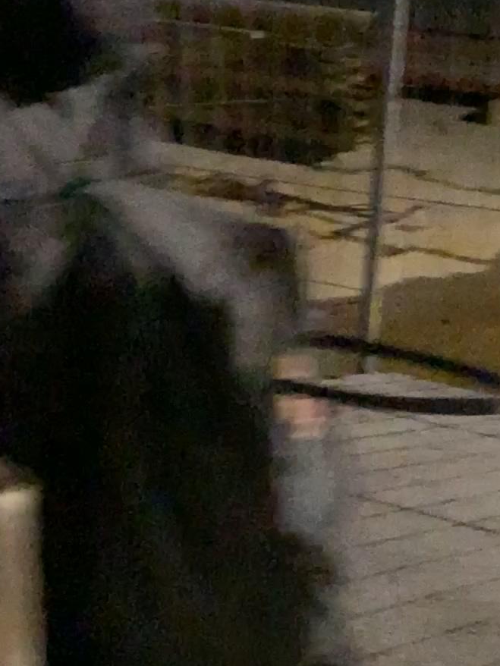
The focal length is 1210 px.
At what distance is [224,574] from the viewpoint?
85 centimetres

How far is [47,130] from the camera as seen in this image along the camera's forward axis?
77cm

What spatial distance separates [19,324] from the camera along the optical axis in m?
0.75

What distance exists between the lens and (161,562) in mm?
822
